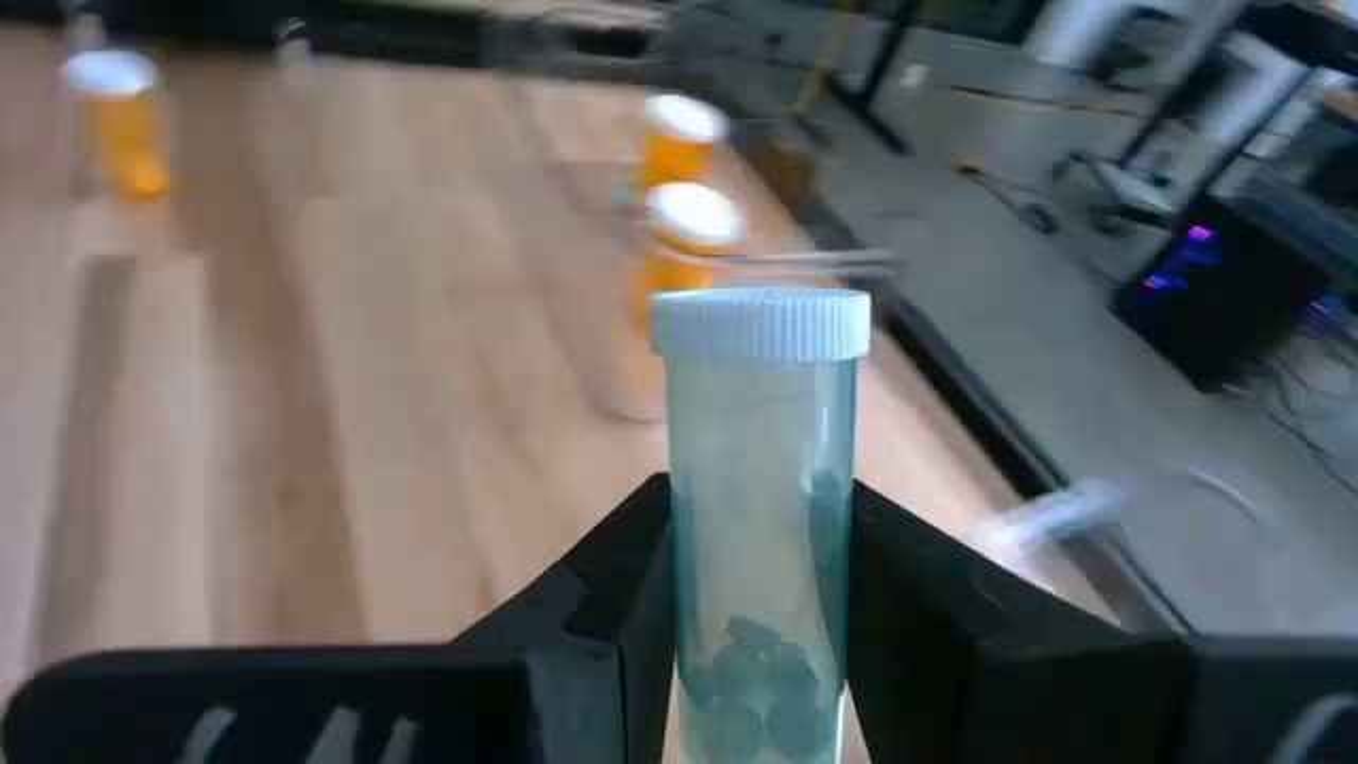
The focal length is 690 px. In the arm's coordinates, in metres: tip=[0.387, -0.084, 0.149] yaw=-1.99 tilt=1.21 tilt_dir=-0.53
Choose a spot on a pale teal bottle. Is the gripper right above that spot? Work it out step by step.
Pale teal bottle: pixel (760, 349)
Spot straight below the gripper: (760, 498)
Offset right in the picture ≈ -0.012 m
Offset up in the picture ≈ -0.004 m
Picture right, in the arm's axes = (cos(yaw), sin(yaw)) = (cos(-1.99), sin(-1.99)) = (-0.407, -0.913)
Picture up, in the arm's axes = (-sin(yaw), cos(yaw)) = (0.913, -0.407)
Move = offset right × picture right + offset up × picture up = -0.012 × (-0.407, -0.913) + (-0.004) × (0.913, -0.407) = (0.001, 0.013) m
Goal = tip + move = (0.387, -0.084) + (0.001, 0.013) = (0.388, -0.071) m
Length of the move = √(0.001² + 0.013²) = 0.013 m
Lined up (within 0.02 m)? 0.013 < 0.02, so yes
